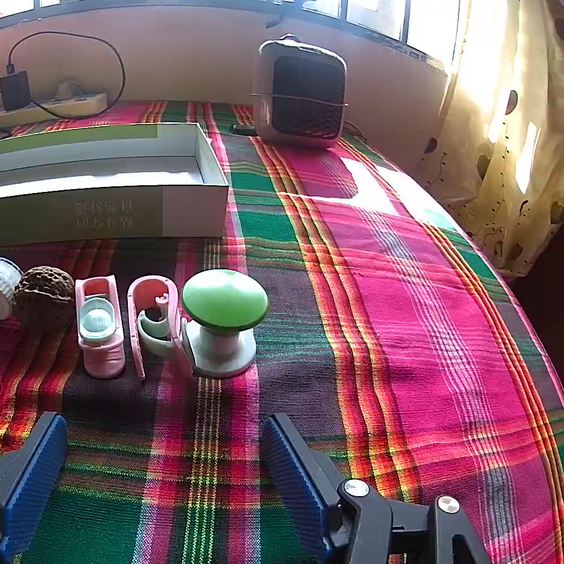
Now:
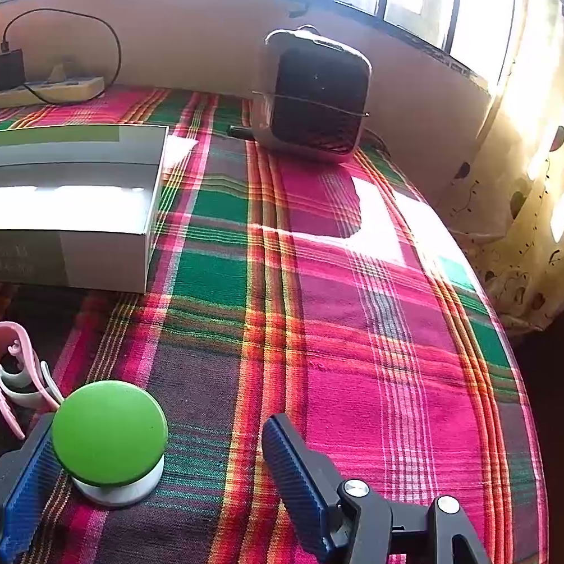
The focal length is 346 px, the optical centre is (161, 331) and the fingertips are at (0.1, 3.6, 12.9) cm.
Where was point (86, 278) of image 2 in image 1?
[180, 226]
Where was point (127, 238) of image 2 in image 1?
[217, 190]
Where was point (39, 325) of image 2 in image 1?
[147, 264]
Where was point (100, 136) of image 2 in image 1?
[139, 134]
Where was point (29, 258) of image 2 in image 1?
[131, 213]
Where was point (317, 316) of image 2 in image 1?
[347, 246]
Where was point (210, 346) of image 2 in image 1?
[284, 265]
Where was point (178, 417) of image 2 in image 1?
[281, 309]
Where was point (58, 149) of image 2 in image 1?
[100, 147]
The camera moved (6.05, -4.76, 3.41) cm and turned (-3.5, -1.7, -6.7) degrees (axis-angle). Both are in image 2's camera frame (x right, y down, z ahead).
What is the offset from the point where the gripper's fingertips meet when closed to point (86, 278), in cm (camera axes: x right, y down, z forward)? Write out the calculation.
Same point in image 1: (180, 226)
Lens distortion: small
Corrected for the turn = (180, 226) rotated by (3.5, 1.7, 6.7) degrees = (204, 206)
Shift in x = 204 - 86 = 118 px
Pixels from centre = 204 - 161 = 43 px
Depth = (focal length * move right - pixels from centre * move ahead) / shift = (346 * 6.05 - 43 * 3.41) / 118 = (2093.3 - 146.63) / 118 = 1946.67 / 118 = 16.5 cm
Right of the camera = (x - centre x) * depth / focal length = (86 - 161) * 16.5 / 346 = -3.6 cm
Down from the camera = (y - centre y) * depth / focal length = (278 - 331) * 16.5 / 346 = -2.5 cm
From the fingertips = (right, down, depth) - fingertips = (-3.6, -2.5, 16.5) - (0.1, 3.6, 12.9) = (-3.7, -6.1, 3.6) cm
Is that point where the fingertips would close? no
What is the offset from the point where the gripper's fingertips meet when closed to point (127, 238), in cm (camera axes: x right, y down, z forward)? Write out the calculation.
Same point in image 1: (217, 190)
Lens distortion: small
Corrected for the turn = (217, 190) rotated by (3.5, 1.7, 6.7) degrees = (247, 172)
Shift in x = 247 - 127 = 120 px
Pixels from centre = 247 - 161 = 86 px
Depth = (focal length * move right - pixels from centre * move ahead) / shift = (346 * 6.05 - 86 * 3.41) / 120 = (2093.3 - 293.26) / 120 = 1800.04 / 120 = 15.0 cm
Right of the camera ≈ -1.5 cm
Down from the camera ≈ -4.2 cm
From the fingertips = (right, down, depth) - fingertips = (-1.5, -4.2, 15.0) - (0.1, 3.6, 12.9) = (-1.6, -7.8, 2.1) cm
Is that point where the fingertips would close? no
